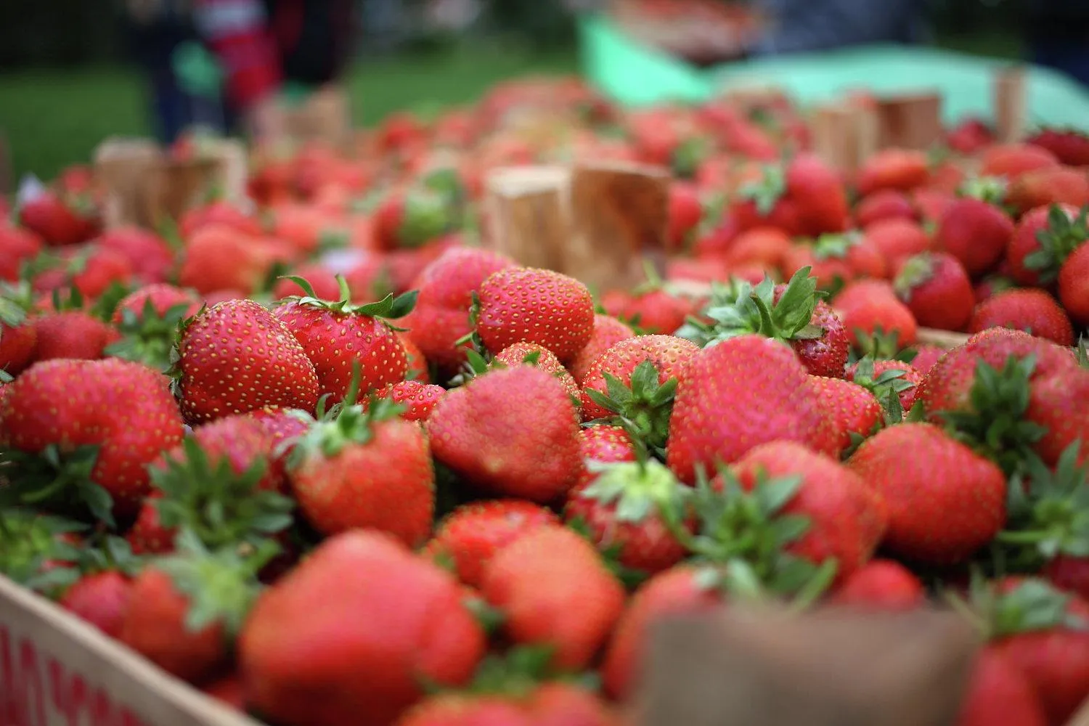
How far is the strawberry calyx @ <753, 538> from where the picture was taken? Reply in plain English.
The strawberry calyx @ <753, 538> sits about 28.7 centimeters away.
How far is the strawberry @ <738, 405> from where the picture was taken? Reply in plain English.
The strawberry @ <738, 405> sits about 32.4 centimeters away.
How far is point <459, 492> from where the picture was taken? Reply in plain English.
Point <459, 492> sits about 33.9 centimeters away.
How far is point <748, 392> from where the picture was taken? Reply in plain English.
Point <748, 392> sits about 32.6 centimeters away.
